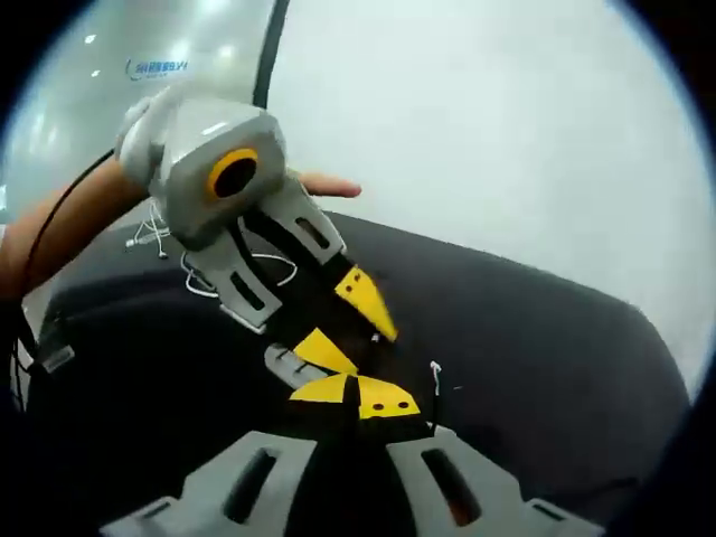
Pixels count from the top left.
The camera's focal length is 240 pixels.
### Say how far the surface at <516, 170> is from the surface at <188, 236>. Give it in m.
0.484 m.

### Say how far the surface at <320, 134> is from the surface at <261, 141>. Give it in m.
0.614 m.

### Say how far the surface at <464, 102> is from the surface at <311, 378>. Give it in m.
0.520 m.

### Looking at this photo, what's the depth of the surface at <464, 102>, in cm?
35.3 cm.

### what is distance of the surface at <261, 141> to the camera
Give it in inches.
3.5 in.

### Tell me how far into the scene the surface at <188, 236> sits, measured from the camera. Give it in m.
0.099 m.

